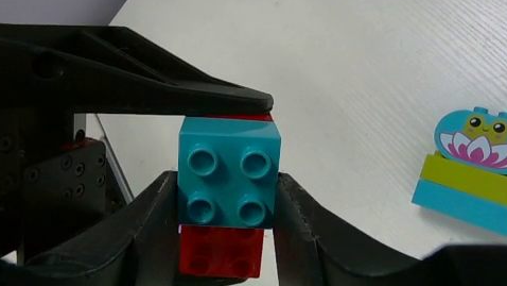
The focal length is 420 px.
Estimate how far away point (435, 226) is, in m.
0.321
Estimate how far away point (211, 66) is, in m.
0.492
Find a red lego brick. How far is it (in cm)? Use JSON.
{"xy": [211, 251], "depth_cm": 15.2}
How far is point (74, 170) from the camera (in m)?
0.180
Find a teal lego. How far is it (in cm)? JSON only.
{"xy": [227, 167], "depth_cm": 13.1}
